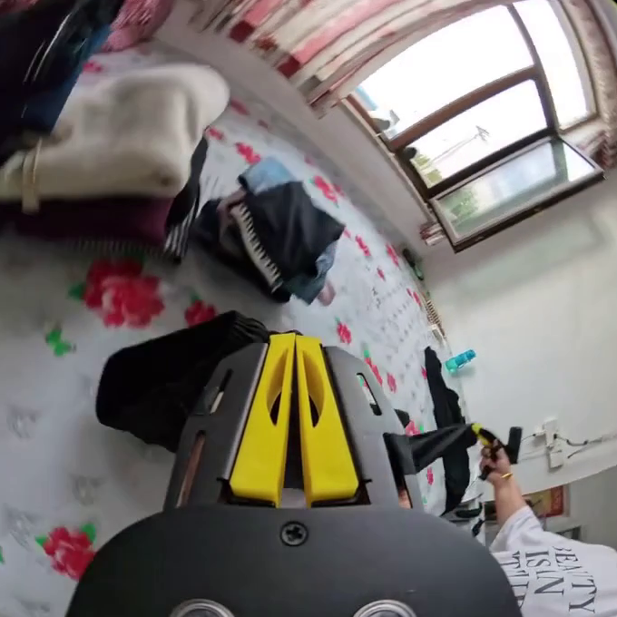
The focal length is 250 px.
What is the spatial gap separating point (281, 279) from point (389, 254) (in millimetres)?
1746

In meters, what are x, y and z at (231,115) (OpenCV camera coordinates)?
(-0.393, -1.037, 1.114)

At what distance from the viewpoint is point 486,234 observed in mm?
1830

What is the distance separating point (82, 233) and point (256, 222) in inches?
12.91

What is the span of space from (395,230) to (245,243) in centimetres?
227.0

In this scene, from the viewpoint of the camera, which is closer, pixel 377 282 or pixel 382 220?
pixel 377 282

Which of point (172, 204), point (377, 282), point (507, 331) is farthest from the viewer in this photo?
point (507, 331)

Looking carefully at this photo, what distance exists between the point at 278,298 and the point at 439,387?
4.434 feet

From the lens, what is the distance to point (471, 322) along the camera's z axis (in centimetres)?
210.6

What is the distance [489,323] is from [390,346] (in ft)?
4.664

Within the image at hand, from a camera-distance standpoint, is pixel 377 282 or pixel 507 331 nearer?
pixel 377 282

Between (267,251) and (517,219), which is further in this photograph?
(517,219)

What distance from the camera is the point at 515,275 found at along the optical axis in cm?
188.4

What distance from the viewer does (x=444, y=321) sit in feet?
7.573

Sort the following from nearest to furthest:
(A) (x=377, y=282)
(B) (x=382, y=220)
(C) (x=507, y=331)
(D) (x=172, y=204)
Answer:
(D) (x=172, y=204)
(A) (x=377, y=282)
(C) (x=507, y=331)
(B) (x=382, y=220)

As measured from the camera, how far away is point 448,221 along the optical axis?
84.48 inches

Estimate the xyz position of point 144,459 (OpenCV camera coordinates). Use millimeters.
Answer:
(-266, 238, 312)

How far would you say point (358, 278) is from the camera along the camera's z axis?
1.299 meters

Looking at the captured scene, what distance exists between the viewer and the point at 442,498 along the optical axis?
1021 mm

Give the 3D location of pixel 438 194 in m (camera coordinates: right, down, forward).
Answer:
(1.335, -1.193, 2.312)

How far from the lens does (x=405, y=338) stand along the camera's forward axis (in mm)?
1465

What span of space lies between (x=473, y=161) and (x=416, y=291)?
1524 millimetres

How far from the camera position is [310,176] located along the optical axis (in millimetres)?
1474
